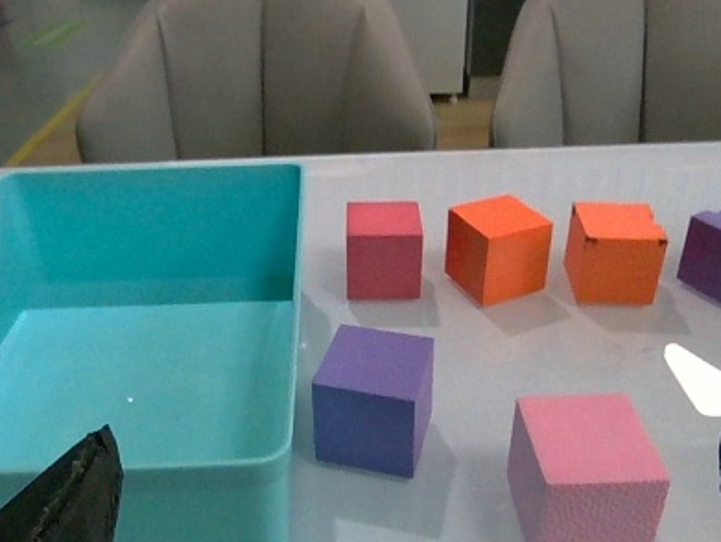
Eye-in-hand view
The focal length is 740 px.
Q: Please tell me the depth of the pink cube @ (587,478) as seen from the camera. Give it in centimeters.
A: 34.5
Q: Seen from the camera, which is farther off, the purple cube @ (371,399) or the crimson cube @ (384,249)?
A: crimson cube
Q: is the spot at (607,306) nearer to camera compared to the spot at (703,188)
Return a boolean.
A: true
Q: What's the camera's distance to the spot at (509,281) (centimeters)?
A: 57.8
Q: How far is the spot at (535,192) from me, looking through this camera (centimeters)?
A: 76.4
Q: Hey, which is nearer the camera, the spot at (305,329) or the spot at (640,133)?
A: spot at (305,329)
